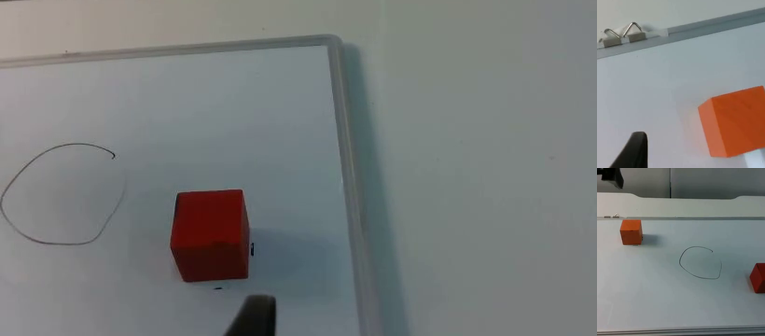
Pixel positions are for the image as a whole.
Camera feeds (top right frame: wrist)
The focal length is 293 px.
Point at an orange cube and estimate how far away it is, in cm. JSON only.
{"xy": [740, 122], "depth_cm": 25.2}
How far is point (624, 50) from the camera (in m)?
0.322
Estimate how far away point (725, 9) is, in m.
0.359
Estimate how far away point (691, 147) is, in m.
0.295
